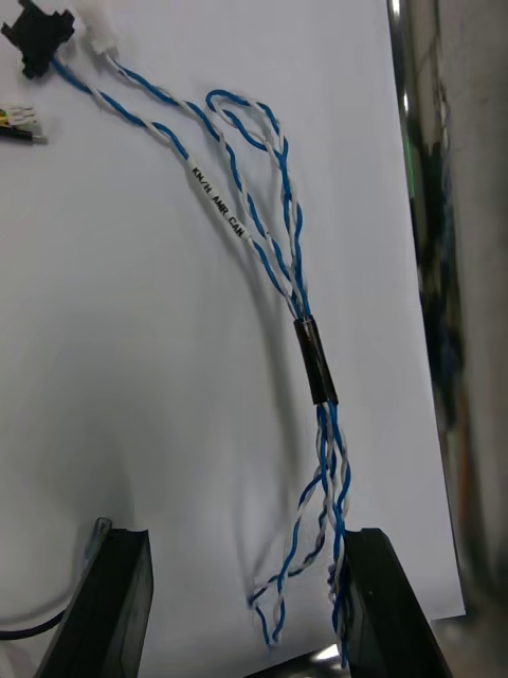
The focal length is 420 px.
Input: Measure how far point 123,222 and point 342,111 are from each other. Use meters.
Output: About 0.063 meters
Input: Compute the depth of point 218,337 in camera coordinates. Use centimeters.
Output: About 11.1 centimeters
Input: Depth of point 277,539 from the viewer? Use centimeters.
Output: About 12.5 centimeters
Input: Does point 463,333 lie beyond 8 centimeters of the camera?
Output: Yes
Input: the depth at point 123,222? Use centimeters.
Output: About 10.1 centimeters
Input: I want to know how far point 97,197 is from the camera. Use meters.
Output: About 0.099 meters
